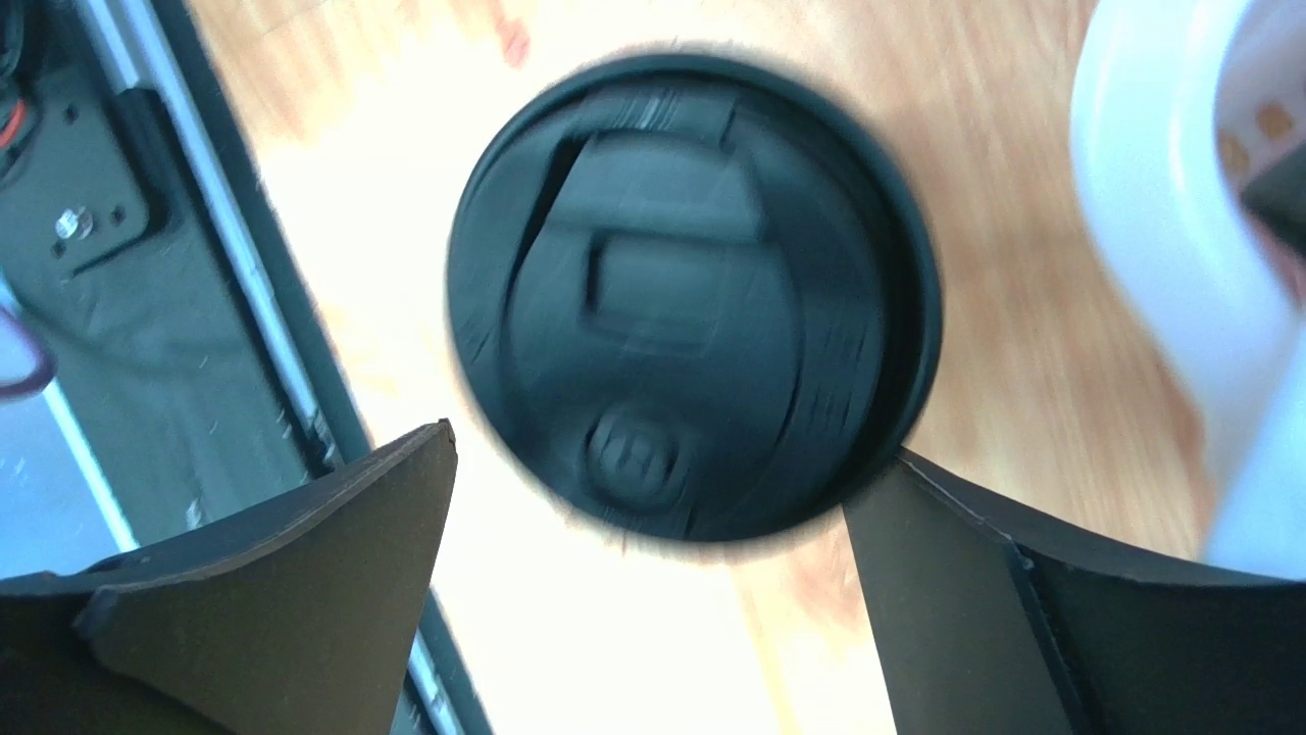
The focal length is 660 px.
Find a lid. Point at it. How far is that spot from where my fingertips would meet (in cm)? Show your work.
Where the fingertips would meet: at (642, 441), depth ≈ 14.9 cm
Lid: at (677, 246), depth ≈ 9.9 cm
Ahead = object depth - fingertip depth = 9.9 - 14.9 = -5.0 cm
Right of the fingertips ≈ 0.6 cm
Down from the fingertips ≈ -3.5 cm
Total distance = sqrt(ahead^2 + right^2 + down^2) = sqrt((-5.0)^2 + 0.6^2 + (-3.5)^2) = 6.1 cm
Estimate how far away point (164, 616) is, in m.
0.062
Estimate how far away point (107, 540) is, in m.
0.321
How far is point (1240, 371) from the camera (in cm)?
8.0
